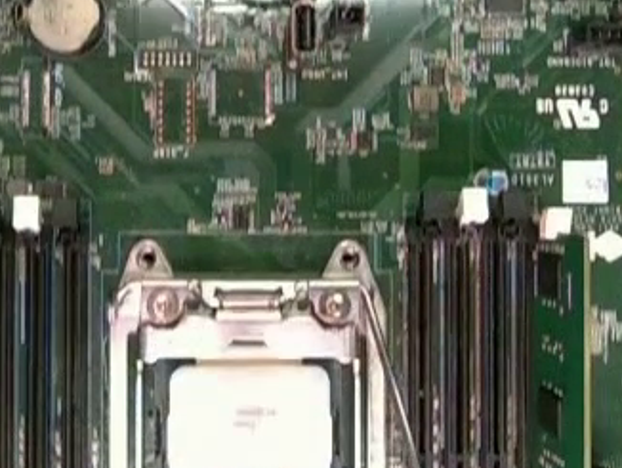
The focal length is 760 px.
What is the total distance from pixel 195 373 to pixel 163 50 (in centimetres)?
8.8

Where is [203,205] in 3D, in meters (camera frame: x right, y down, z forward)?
(-0.030, -0.008, 0.208)

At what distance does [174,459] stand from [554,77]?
0.486 feet

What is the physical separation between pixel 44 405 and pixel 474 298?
0.121 m

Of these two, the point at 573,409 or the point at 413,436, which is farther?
the point at 413,436

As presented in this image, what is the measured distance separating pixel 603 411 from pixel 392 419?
60 mm

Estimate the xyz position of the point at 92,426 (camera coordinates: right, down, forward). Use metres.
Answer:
(-0.060, 0.053, 0.204)

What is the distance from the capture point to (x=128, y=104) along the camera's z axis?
8.05 inches

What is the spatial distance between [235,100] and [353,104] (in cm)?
3.3

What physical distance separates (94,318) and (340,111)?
0.089 m

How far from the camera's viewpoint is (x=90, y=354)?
20.3 cm

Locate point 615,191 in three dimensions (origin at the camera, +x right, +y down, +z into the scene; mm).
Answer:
(84, -12, 223)

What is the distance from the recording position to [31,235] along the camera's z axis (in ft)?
0.625

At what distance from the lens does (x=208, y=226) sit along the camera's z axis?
0.208 metres

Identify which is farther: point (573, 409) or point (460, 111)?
point (460, 111)

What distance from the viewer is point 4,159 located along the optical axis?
200 mm

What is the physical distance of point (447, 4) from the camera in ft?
0.708

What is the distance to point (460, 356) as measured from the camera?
21.5 centimetres

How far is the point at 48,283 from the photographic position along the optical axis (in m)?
0.199

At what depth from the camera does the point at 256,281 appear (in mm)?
205
